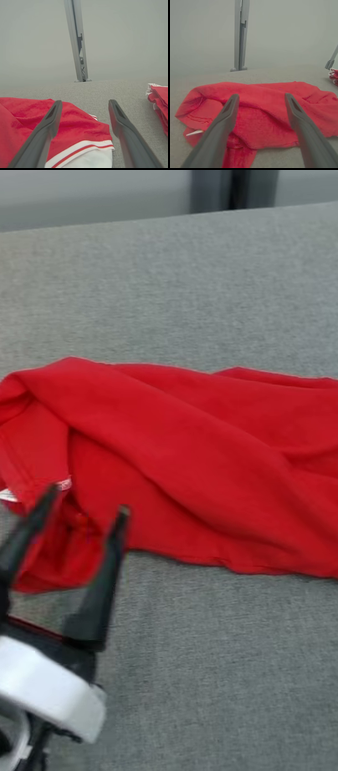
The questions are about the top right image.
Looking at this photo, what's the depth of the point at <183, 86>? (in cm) Around 32.5 centimetres.
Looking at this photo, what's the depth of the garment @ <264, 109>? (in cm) Around 18.4 centimetres.
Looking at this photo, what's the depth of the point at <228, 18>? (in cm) Around 57.6 centimetres.
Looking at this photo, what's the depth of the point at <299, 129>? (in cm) Around 7.0 centimetres.
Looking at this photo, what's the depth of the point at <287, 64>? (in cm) Around 92.4 centimetres.
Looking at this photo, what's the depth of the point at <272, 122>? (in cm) Around 18.4 centimetres.
